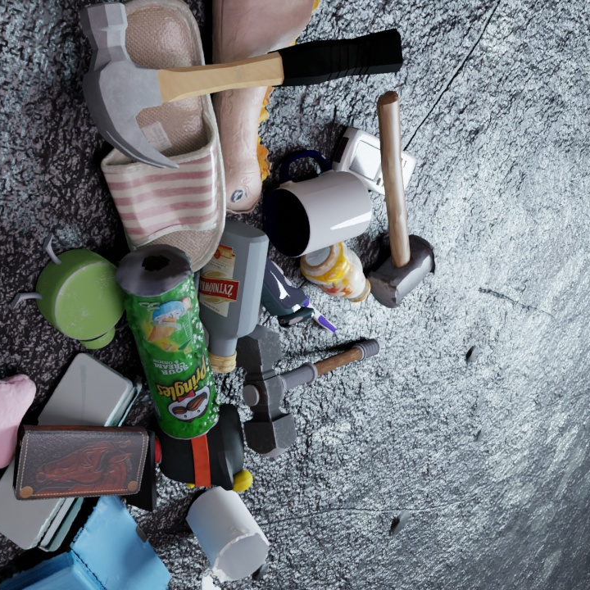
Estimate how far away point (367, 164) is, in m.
0.914
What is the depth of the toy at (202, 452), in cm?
86.3
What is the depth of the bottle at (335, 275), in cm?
93.0
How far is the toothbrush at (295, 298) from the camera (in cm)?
94.4
